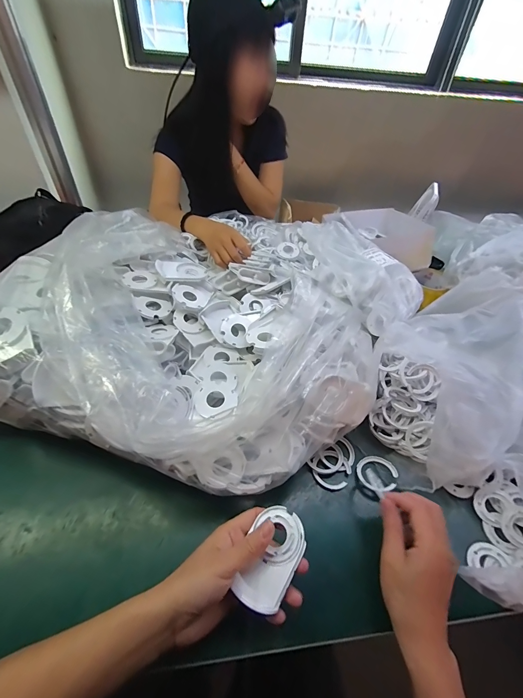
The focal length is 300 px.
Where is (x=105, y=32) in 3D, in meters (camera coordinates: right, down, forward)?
(-0.561, -1.136, 1.070)

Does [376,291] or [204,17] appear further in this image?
[204,17]

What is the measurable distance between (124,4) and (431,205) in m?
1.28

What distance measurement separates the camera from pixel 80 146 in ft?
4.23

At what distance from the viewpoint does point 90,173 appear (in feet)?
4.48

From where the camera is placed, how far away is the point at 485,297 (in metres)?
0.46

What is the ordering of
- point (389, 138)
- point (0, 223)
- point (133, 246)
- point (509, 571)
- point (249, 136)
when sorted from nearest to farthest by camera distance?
point (509, 571) → point (133, 246) → point (0, 223) → point (249, 136) → point (389, 138)

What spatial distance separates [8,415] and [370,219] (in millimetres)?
845

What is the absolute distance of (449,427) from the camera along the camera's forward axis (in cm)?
35.5

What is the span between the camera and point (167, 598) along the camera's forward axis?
247mm

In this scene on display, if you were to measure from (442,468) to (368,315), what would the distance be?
22.8 cm

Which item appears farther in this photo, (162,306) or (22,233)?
(22,233)

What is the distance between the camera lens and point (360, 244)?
23.09 inches

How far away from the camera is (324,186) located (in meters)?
1.66

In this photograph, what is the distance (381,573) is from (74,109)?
1729mm

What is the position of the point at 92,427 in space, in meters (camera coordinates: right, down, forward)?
(-0.185, 0.086, 0.327)

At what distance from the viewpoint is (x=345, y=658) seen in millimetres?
444

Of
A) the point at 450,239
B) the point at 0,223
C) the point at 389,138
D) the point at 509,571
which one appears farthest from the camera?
the point at 389,138

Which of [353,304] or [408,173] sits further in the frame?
[408,173]

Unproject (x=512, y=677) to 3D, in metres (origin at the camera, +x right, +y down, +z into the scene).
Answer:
(0.719, 0.942, 0.854)

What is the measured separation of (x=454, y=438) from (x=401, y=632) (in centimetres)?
20.2

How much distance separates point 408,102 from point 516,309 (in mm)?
1520

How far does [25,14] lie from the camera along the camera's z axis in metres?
0.89
